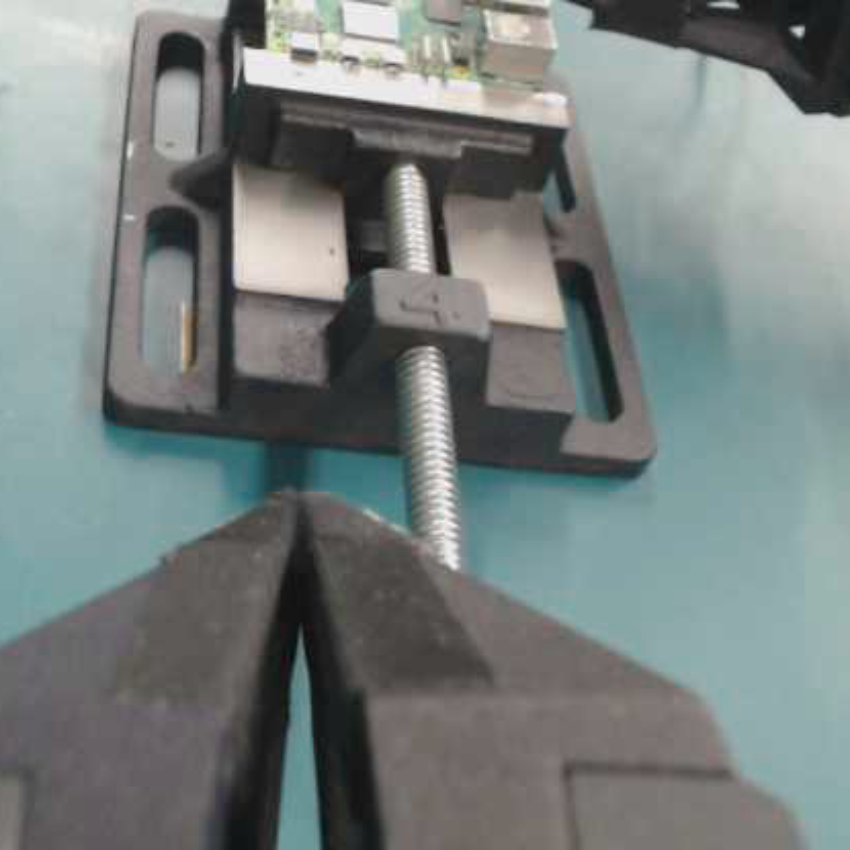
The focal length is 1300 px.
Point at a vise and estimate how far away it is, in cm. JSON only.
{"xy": [238, 246], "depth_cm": 38.1}
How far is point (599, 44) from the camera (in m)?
0.54
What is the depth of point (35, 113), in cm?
44.8
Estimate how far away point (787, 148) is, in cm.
52.3
